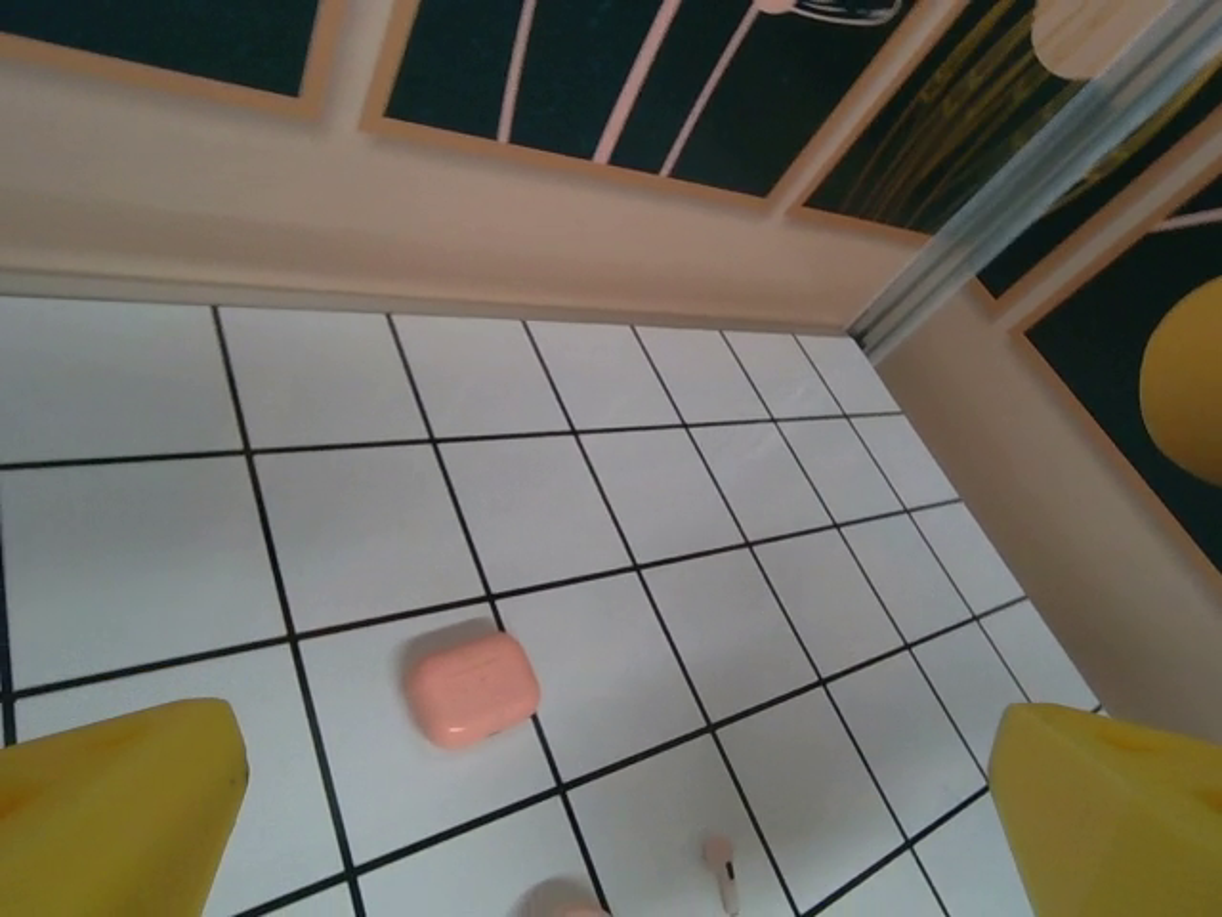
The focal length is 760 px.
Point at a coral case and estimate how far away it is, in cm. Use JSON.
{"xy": [472, 684], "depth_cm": 34.1}
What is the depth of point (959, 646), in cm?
56.5
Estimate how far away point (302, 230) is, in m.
0.436
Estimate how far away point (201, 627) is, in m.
0.318
